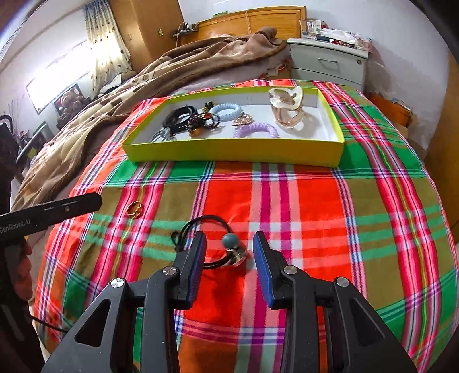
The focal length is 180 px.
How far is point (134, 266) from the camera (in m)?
0.136
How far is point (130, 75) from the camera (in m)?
1.676
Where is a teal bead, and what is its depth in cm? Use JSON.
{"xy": [230, 240], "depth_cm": 12.5}
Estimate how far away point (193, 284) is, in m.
0.074
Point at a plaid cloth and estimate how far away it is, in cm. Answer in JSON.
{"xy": [367, 220], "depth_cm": 11.9}
